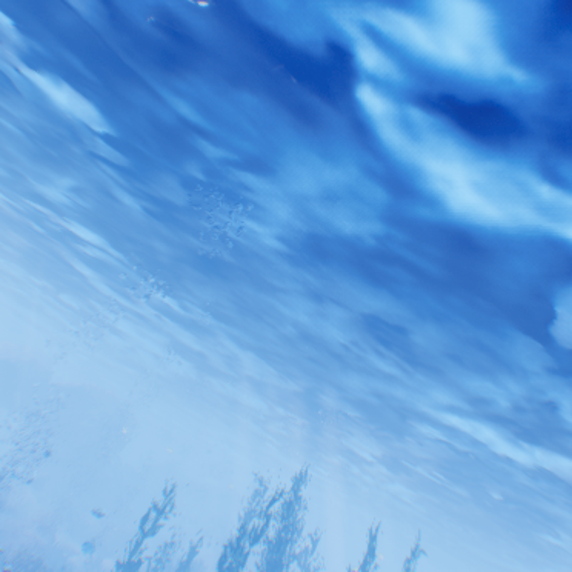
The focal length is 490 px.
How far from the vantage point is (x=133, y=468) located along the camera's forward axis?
4835 centimetres

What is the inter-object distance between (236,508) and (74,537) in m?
26.6

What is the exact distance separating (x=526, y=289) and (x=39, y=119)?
15.1m

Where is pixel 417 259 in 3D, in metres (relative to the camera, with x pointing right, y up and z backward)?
(3.30, 0.71, -12.00)

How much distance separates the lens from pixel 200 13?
8838mm

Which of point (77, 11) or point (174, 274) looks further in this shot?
point (174, 274)

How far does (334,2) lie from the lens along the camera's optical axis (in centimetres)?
730

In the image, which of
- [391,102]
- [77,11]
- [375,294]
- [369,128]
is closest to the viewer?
[391,102]

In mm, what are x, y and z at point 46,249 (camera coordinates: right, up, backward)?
(-13250, 2208, -28660)

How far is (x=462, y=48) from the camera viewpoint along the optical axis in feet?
22.6

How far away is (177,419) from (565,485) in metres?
54.0

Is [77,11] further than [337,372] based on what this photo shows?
No

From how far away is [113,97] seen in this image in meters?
12.7

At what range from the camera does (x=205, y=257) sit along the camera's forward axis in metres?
18.5

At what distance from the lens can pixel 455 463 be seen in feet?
80.7

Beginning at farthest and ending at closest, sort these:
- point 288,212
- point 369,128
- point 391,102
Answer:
1. point 288,212
2. point 369,128
3. point 391,102

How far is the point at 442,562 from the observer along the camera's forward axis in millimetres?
57649

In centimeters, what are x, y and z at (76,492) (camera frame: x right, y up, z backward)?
(-1520, -1487, -3973)

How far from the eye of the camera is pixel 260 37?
8.62 meters

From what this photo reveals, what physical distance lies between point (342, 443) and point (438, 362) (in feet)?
60.5

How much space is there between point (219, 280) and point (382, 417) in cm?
1070

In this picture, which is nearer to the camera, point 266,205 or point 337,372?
point 266,205

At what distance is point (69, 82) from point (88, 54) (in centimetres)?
176
